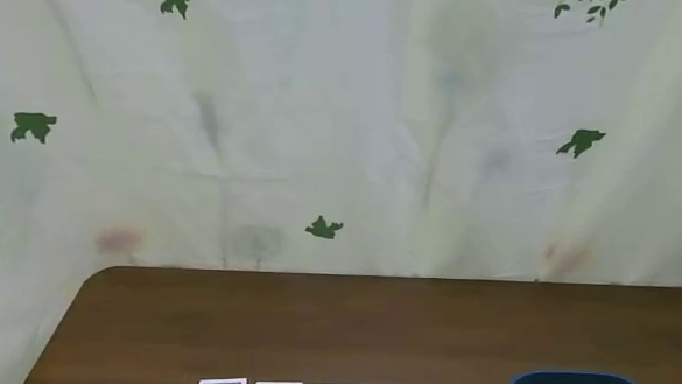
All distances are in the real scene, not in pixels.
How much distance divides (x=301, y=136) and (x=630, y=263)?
49.7 cm

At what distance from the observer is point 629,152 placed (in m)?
0.639

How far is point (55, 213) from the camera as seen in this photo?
0.730 metres

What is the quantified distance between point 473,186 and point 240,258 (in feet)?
1.150

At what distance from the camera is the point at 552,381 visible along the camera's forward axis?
55.6 centimetres

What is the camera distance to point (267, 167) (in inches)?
27.43

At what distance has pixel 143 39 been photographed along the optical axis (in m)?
0.599

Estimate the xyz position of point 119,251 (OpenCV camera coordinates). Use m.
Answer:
(-0.314, 0.097, 0.820)

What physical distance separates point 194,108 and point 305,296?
33.0 cm

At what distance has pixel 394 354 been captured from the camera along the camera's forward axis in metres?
0.698

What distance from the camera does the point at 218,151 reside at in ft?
2.242

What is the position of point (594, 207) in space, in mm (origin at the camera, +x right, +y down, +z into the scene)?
(324, 21, 695)

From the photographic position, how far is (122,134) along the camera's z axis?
0.678m

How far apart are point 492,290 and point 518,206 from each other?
0.168m

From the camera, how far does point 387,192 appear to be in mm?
703

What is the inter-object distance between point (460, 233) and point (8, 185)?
535 mm

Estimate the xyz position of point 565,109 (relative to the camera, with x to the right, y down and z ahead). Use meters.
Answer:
(0.238, -0.097, 0.595)
